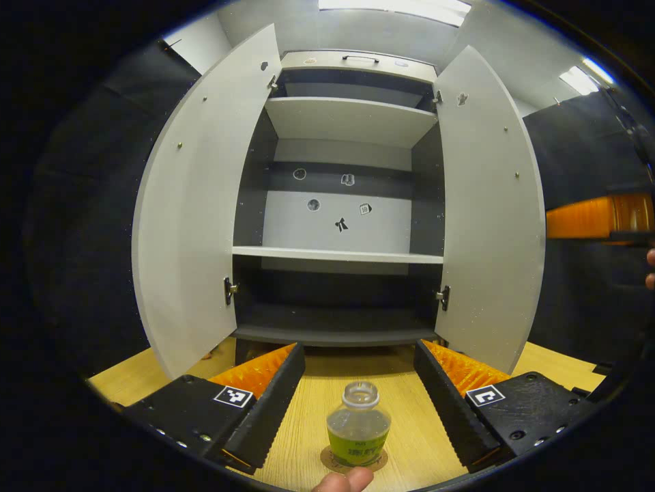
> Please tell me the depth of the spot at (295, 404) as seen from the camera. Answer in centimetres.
I'd estimate 31.3 centimetres.
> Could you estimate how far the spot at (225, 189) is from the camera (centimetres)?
35.6 centimetres, roughly.
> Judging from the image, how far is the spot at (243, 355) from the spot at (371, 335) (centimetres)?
They're about 30.2 centimetres apart.
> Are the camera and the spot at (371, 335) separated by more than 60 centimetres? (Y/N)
N
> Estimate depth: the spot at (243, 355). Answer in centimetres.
I'd say 41.9 centimetres.
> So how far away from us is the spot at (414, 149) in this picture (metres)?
Looks like 0.636 metres.
